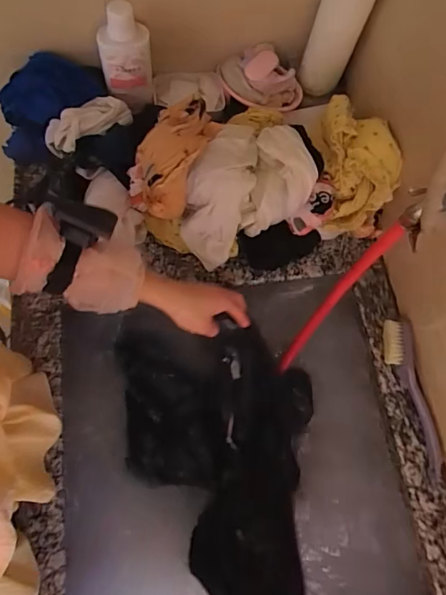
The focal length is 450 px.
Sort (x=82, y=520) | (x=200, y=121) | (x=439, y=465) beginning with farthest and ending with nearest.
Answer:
(x=82, y=520) → (x=439, y=465) → (x=200, y=121)

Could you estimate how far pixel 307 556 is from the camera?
2.443 feet

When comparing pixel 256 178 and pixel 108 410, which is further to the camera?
pixel 108 410

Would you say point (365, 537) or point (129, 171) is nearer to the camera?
point (129, 171)

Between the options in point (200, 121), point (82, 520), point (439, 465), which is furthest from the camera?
point (82, 520)

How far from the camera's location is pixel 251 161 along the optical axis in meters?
0.646

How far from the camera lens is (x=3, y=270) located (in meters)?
0.477

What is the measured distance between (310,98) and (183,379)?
21.08 inches

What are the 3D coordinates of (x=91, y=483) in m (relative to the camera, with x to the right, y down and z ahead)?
(-0.215, 0.296, 0.777)

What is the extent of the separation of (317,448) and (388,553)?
6.62 inches

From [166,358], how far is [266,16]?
59.5 cm

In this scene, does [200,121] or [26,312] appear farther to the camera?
[26,312]

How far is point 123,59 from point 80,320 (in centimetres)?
46.3

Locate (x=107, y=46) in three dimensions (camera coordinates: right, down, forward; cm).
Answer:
(-17.5, -37.9, 63.6)

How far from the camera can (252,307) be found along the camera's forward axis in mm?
841

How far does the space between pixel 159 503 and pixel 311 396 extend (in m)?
0.302

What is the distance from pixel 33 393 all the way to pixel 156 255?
10.63 inches

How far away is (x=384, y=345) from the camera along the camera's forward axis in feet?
2.328

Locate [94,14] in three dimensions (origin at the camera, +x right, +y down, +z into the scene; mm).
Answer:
(-199, -439, 646)

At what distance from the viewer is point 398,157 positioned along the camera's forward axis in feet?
2.110

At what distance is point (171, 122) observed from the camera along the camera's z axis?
22.87 inches

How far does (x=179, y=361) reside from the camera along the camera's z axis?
0.790m

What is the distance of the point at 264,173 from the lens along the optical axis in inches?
25.86
